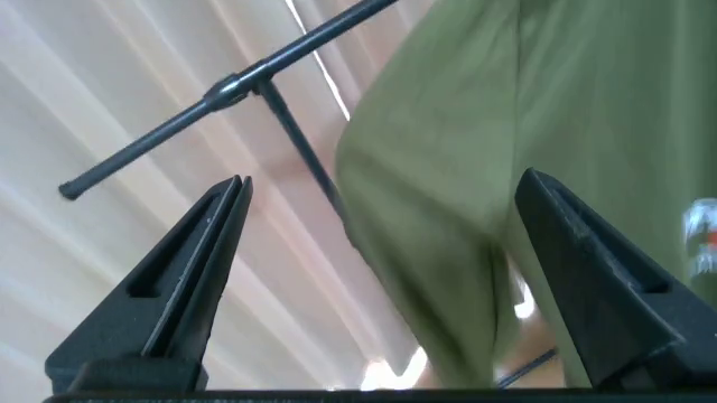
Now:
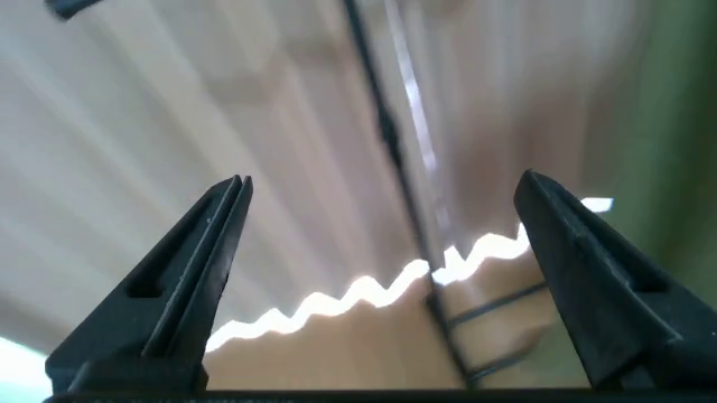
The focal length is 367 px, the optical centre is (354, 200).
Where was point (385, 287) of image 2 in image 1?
[398, 374]
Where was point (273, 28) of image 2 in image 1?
[251, 157]
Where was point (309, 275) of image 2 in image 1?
[320, 369]
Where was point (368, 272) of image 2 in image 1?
[379, 359]
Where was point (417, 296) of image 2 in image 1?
[432, 375]
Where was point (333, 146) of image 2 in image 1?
[321, 243]
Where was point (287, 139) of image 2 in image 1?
[278, 244]
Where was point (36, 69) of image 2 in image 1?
[54, 222]
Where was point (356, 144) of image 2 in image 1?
[343, 239]
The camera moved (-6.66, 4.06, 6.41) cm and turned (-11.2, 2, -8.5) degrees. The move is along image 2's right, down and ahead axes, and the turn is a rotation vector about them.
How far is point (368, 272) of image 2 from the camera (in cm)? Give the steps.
Match in image 1: (379, 359)
Lens distortion: small
With the camera's turn undone = (379, 359) rotated by (11.2, -2, 8.5) degrees = (348, 281)
Shift in x = 348 - 368 = -20 px
Pixels from centre = 348 - 354 = -6 px
Depth = (focal length · move right - pixels from centre · move ahead) / shift = (367 · (-6.66) - (-6) · 6.41) / (-20) = (-2444.22 - (-38.46)) / (-20) = -2405.76 / (-20) = 120.3 cm
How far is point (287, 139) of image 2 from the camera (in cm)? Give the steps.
Match in image 1: (278, 244)
Lens distortion: small
With the camera's turn undone = (278, 244) rotated by (11.2, -2, 8.5) degrees = (264, 160)
Shift in x = 264 - 287 = -23 px
Pixels from centre = 264 - 354 = -90 px
Depth = (focal length · move right - pixels from centre · move ahead) / shift = (367 · (-6.66) - (-90) · 6.41) / (-23) = (-2444.22 - (-576.9)) / (-23) = -1867.32 / (-23) = 81.2 cm
